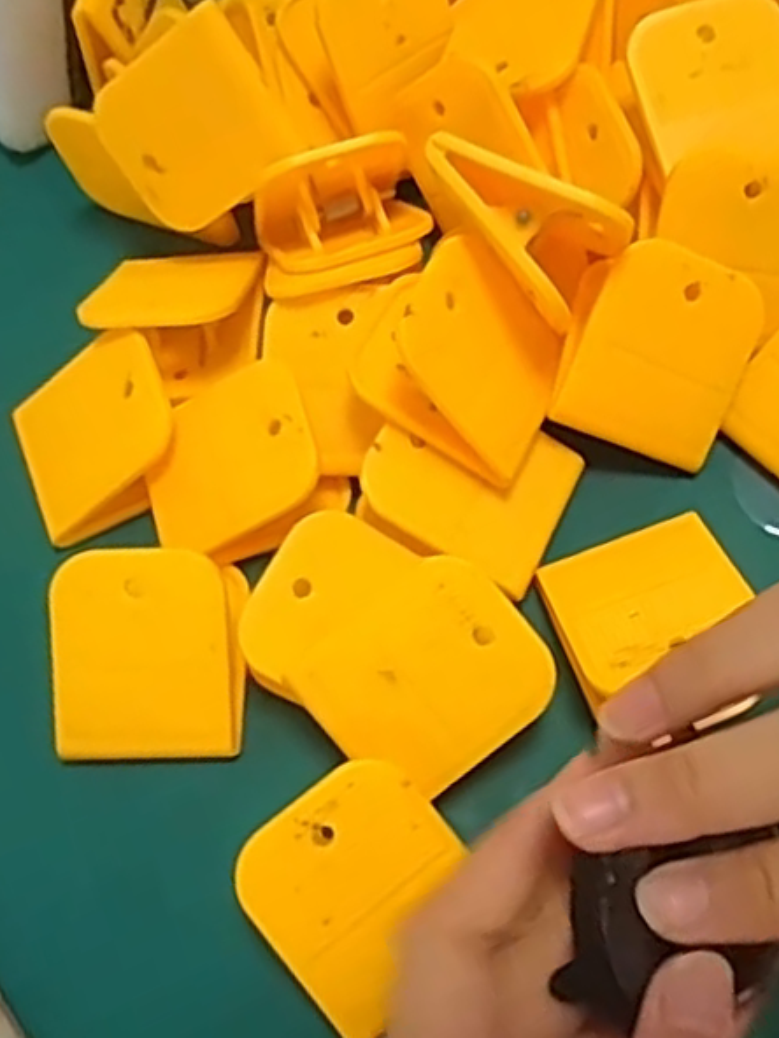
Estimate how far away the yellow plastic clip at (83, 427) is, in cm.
30.4
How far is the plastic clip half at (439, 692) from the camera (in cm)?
25.4
